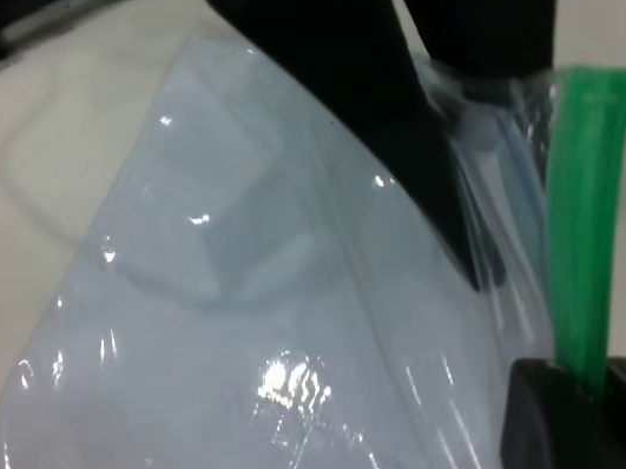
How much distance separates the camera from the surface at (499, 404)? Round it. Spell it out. Nine inches.
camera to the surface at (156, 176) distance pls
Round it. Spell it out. Eleven inches.
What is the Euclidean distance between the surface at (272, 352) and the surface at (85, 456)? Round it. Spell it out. Three inches.
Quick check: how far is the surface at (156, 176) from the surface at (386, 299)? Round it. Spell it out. Four inches.
